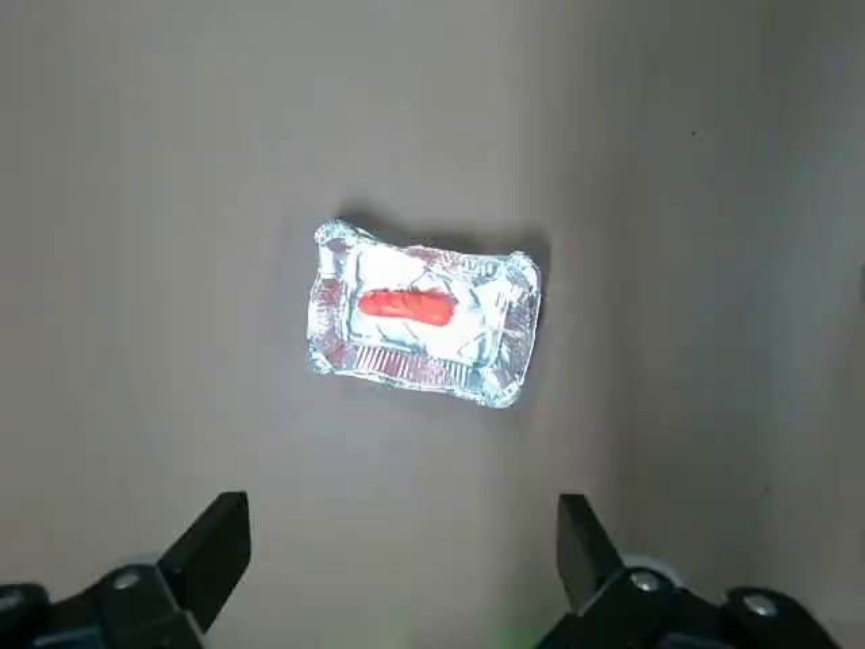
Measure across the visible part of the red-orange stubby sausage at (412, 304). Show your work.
Actual size ≈ 9.2 cm
Edge pixels: (362, 296), (453, 311)
Apparent size = √((453 − 362)² + (311 − 296)²) = 92 px
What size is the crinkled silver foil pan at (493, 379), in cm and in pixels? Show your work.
Actual size ≈ 22.0 cm
Edge pixels: (310, 295), (534, 334)
Apparent size = √((534 − 310)² + (334 − 295)²) = 227 px
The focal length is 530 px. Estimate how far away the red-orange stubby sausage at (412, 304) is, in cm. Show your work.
Distance from the camera = focal length × actual size ÷ apparent size = 530 × 9.2 ÷ 92 = 53.0 cm
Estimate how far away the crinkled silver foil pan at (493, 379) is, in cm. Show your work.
Distance from the camera = focal length × actual size ÷ apparent size = 530 × 22.0 ÷ 227 = 51.4 cm
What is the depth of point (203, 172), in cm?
53.5
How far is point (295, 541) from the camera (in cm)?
63.3
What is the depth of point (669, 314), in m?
0.538
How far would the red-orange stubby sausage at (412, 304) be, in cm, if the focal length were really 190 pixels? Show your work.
Distance from the camera = focal length × actual size ÷ apparent size = 190 × 9.2 ÷ 92 = 19.0 cm
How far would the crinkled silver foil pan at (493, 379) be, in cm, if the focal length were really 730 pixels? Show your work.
Distance from the camera = focal length × actual size ÷ apparent size = 730 × 22.0 ÷ 227 = 70.7 cm
